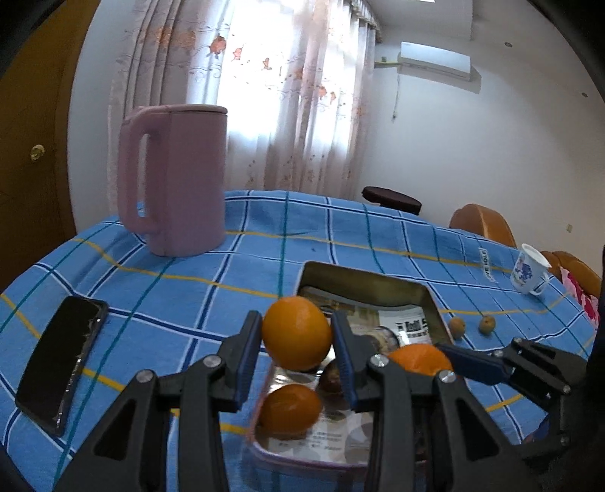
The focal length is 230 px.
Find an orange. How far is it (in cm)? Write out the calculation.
Pixel: (297, 332)
Opposite edges: (267, 349), (325, 317)
Size in the image = √((325 - 267)² + (349 - 317)²) = 66 px
Real size ≈ 3.2 cm
Distance from the camera = focal length · real size / size in the image = 230 · 3.2 / 66 = 11.2 cm
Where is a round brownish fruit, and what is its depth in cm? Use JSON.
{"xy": [290, 410], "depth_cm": 11.4}
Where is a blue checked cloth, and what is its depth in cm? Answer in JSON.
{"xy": [173, 310], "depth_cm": 20.7}
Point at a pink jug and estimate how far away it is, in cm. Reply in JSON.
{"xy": [183, 221], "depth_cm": 28.4}
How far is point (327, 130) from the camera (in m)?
1.670
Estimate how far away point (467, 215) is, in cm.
140.2
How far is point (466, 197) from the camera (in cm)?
191.8
